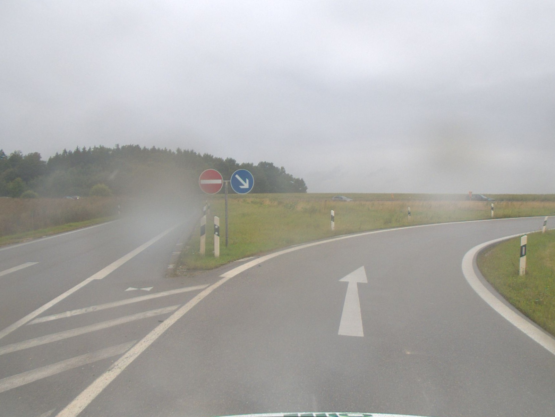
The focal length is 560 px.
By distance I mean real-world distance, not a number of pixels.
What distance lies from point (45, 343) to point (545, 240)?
22.8 m

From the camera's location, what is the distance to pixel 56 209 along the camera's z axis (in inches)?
1660

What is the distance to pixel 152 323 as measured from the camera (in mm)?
6925

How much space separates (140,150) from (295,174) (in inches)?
186

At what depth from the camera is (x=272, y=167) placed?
17522mm

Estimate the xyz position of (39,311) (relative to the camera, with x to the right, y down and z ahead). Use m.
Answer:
(-3.23, 1.33, 7.74)

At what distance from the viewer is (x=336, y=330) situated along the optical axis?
672 centimetres

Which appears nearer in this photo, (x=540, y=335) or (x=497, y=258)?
(x=540, y=335)

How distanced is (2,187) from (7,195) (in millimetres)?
303

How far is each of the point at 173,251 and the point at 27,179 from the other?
5.72 metres

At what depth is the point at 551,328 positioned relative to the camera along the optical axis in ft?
24.3

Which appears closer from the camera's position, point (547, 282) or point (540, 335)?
point (540, 335)

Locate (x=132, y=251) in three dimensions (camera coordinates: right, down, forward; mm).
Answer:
(-4134, 1178, 16190)

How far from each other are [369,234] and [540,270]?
10.7m

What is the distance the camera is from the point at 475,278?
1234cm

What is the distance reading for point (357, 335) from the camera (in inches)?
256

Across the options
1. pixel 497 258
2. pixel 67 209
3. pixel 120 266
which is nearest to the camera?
pixel 120 266

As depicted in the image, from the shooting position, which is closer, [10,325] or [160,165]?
[10,325]

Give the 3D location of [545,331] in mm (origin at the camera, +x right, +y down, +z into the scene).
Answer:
(3453, 1502, 7090)

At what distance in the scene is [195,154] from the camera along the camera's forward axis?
17284 mm

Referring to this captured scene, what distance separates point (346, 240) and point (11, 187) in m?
11.5

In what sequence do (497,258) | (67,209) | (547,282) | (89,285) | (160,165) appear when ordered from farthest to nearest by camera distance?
(67,209) > (160,165) > (497,258) > (547,282) > (89,285)

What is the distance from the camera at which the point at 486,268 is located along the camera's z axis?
1394 centimetres
